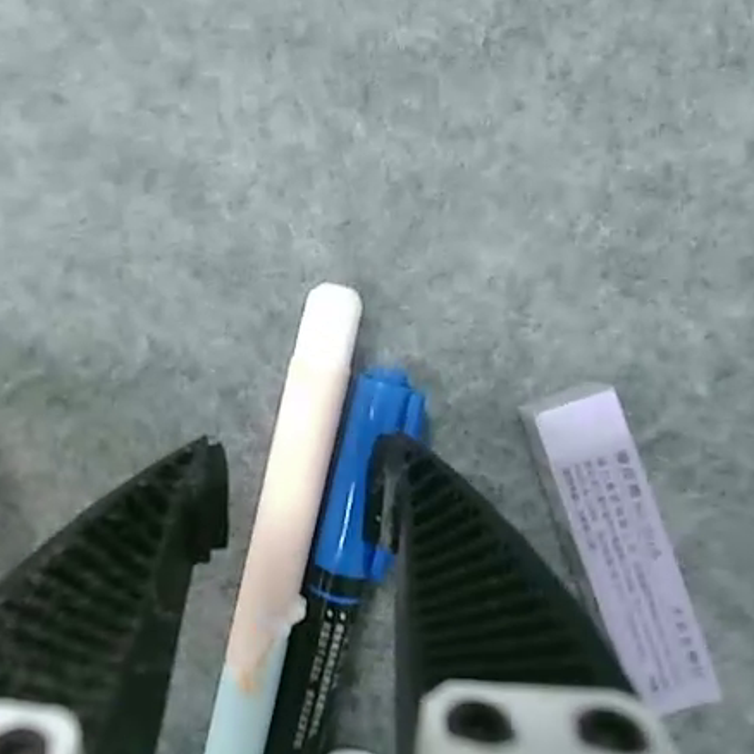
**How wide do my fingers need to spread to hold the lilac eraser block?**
The lilac eraser block: about 0.016 m.

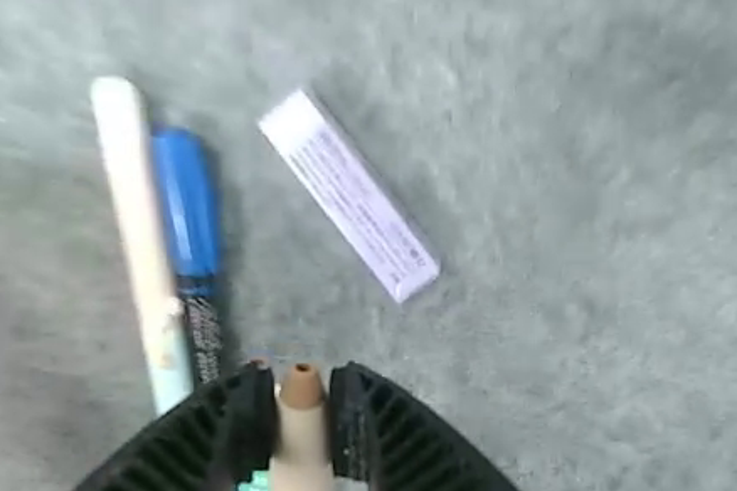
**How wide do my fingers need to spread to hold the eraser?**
The eraser: about 0.015 m.

